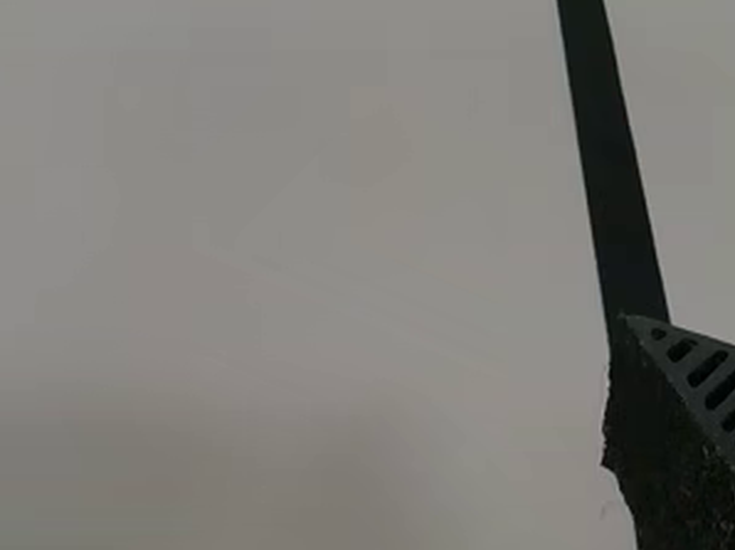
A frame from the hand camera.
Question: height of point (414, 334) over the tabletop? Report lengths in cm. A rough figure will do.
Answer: Point (414, 334) is 0 centimeters above the tabletop.

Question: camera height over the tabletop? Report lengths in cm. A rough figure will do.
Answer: The lens's height over the tabletop is 28 centimeters.

